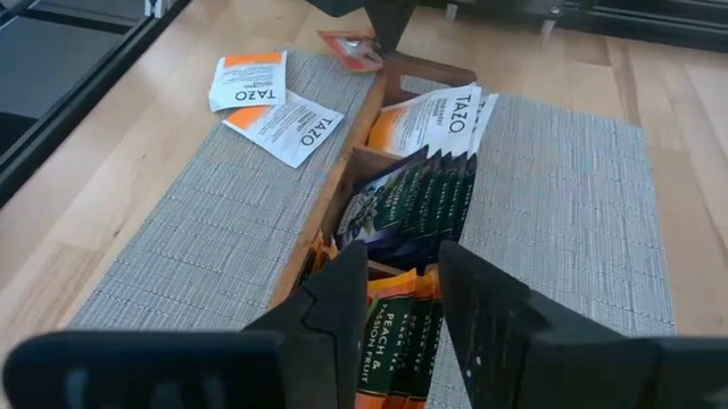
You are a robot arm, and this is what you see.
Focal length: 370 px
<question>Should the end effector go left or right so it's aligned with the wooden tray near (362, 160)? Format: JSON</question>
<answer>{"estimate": "left"}</answer>
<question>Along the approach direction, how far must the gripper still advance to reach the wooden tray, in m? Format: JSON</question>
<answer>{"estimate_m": 0.152}</answer>
